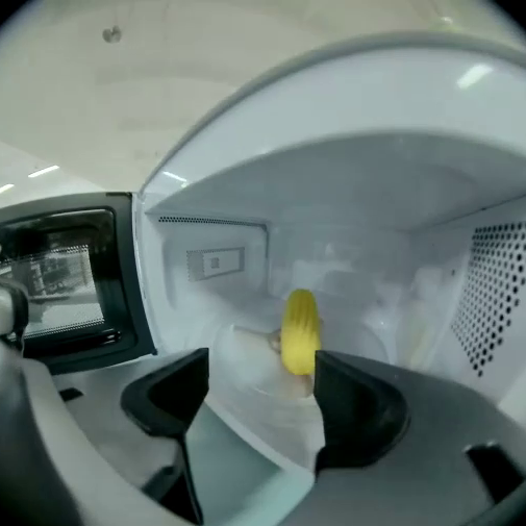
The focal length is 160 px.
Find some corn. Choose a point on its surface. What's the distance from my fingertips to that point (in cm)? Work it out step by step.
Where the fingertips would meet: pixel (251, 343), depth ≈ 10.7 cm
Corn: pixel (300, 331), depth ≈ 16.7 cm
Ahead = object depth − fingertip depth = 16.7 − 10.7 = 6.0 cm
Right of the fingertips ≈ 5.1 cm
Down from the fingertips ≈ 1.7 cm
Straight-line distance = √(ahead² + right² + down²) = √(6.0² + 5.1² + 1.7²) = 8.1 cm
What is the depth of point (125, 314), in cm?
17.5
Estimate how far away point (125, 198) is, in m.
0.148
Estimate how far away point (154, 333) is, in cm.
20.0
